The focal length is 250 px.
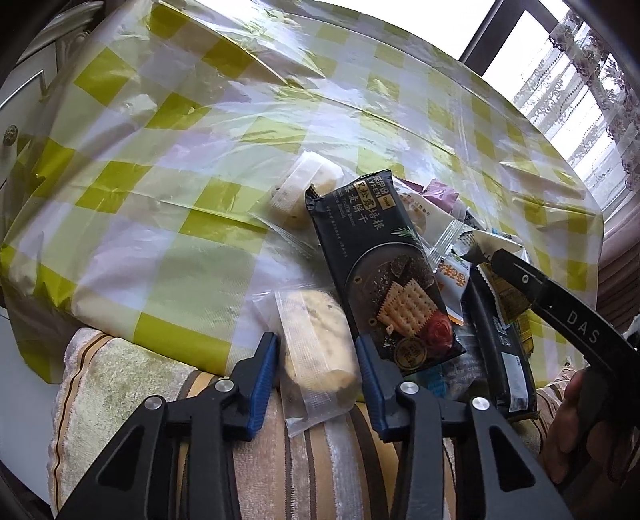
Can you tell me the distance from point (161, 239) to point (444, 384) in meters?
0.19

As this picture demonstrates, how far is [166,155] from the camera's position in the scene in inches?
6.36

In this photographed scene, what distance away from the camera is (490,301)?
14.3 centimetres

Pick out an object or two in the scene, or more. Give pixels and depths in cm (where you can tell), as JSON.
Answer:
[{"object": "striped velvety cushion", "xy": [299, 460], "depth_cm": 7.8}, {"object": "shiny yellow-and-white checked plastic cloth", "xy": [167, 167], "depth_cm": 15.7}, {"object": "clear-wrapped cookie", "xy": [320, 344]}, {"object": "black cracker packet", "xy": [381, 273], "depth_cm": 12.7}]

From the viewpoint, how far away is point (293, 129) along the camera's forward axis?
219 millimetres

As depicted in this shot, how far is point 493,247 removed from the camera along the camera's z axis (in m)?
0.14

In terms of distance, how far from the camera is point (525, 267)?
0.395ft

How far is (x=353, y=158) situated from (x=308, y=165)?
0.07m

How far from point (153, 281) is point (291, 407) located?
102 mm

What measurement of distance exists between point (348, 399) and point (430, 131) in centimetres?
38.1

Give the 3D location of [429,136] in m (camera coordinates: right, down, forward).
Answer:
(0.169, -0.208, 0.298)

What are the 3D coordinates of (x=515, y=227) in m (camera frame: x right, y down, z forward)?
(0.307, -0.075, 0.284)

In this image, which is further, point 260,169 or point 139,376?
point 260,169

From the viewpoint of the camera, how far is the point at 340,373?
0.324 feet

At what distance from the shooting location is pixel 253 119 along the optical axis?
0.21 meters

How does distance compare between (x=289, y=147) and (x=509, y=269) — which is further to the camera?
(x=289, y=147)

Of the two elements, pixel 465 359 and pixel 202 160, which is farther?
pixel 202 160

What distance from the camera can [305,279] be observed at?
0.489 feet
